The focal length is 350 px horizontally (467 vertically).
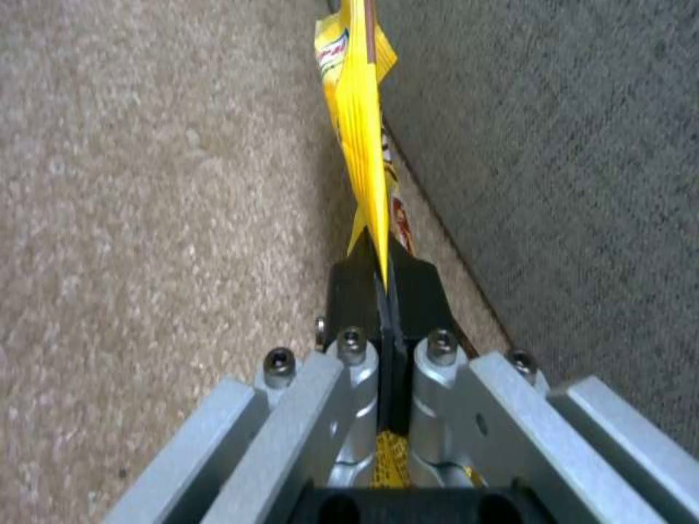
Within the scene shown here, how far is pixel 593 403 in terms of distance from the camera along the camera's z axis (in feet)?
0.223

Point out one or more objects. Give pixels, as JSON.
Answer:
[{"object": "wrapper", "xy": [364, 124]}]

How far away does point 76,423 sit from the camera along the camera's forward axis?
4.84 inches

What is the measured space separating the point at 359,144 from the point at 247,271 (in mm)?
76

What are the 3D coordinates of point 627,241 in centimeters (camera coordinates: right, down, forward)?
(10.4, -0.6, 13.2)

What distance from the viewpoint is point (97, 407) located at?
0.126 m

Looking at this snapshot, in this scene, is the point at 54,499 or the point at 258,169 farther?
the point at 258,169

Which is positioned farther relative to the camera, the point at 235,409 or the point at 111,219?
the point at 111,219

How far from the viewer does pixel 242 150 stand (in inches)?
7.42

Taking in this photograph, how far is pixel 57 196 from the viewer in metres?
0.147

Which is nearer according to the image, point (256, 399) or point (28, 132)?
point (256, 399)

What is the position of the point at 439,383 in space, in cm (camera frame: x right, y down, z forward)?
(2.1, 2.2, 8.5)

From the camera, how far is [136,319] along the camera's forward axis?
14.1 cm

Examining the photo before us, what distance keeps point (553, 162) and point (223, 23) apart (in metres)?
0.196

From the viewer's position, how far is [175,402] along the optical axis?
0.136 m

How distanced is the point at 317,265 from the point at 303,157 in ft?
0.170

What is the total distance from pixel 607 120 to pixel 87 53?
0.236 metres

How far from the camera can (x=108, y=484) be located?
12.0cm
